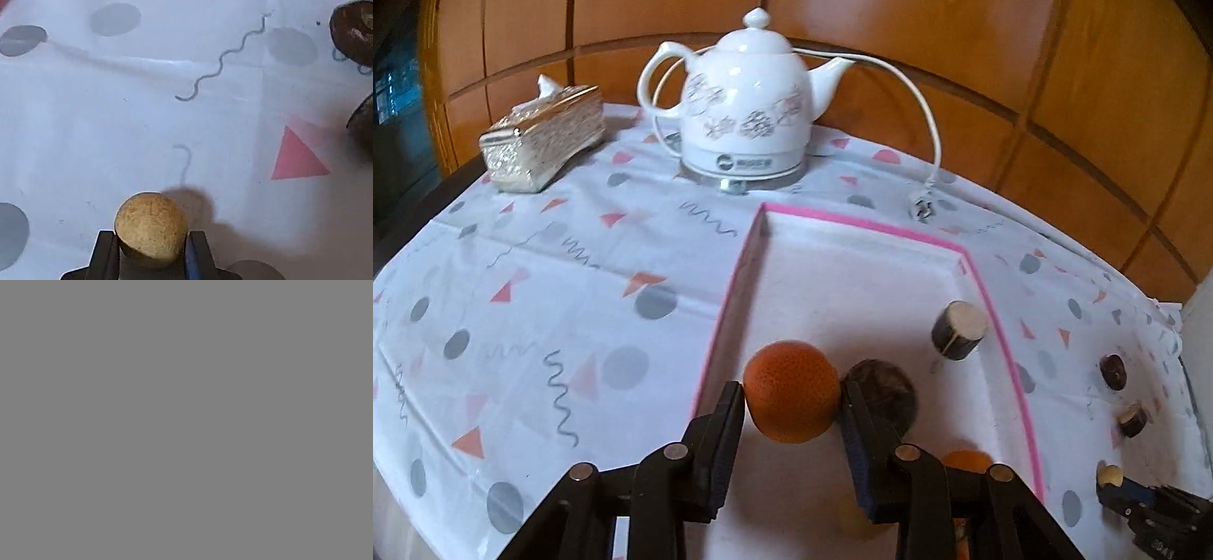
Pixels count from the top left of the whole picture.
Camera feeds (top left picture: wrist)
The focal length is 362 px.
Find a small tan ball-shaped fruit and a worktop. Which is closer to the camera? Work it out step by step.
Small tan ball-shaped fruit: at (151, 230), depth ≈ 11.4 cm
Worktop: at (100, 100), depth ≈ 17.3 cm
Comparison: 11.4 < 17.3
Answer: small tan ball-shaped fruit
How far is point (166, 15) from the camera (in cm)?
20.5
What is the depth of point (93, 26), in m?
0.204
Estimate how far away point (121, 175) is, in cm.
15.0
